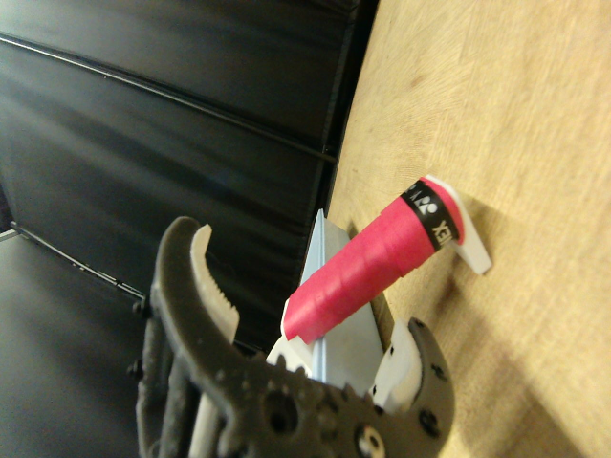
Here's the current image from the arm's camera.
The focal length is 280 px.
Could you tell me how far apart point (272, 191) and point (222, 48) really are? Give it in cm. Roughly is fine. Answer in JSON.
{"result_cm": 39}

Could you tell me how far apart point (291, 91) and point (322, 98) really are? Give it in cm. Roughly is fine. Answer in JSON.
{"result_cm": 9}

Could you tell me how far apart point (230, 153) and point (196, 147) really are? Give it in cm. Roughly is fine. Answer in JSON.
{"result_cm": 9}

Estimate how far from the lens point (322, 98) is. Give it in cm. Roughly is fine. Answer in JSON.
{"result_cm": 73}

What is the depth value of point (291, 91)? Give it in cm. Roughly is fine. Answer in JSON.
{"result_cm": 73}

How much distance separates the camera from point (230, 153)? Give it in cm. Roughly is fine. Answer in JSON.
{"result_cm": 75}

